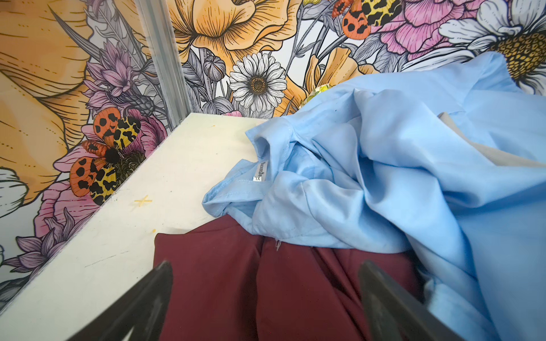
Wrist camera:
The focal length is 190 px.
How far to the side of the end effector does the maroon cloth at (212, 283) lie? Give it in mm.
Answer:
I'd say 47 mm left.
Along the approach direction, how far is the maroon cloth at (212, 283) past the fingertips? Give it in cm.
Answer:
That'd be 4.7 cm.
